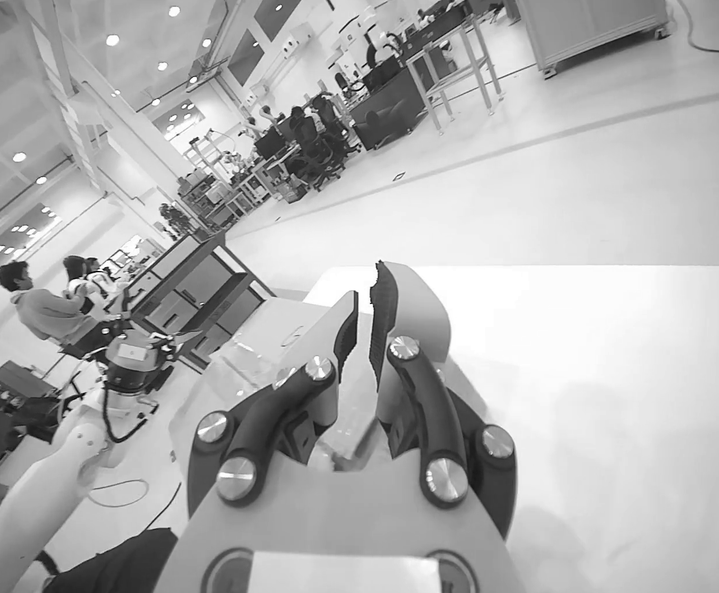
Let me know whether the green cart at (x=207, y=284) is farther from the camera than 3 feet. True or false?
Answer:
True
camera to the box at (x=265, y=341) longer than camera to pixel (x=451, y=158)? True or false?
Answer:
False
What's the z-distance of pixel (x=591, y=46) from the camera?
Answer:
About 6.7 feet
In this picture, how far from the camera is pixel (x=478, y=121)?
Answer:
About 8.6 feet
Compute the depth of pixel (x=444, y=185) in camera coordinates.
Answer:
About 7.1 feet
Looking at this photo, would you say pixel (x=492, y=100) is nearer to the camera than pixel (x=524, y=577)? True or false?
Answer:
False
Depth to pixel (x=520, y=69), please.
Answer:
About 9.7 feet
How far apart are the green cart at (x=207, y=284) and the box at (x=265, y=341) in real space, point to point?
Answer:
About 5.3 feet
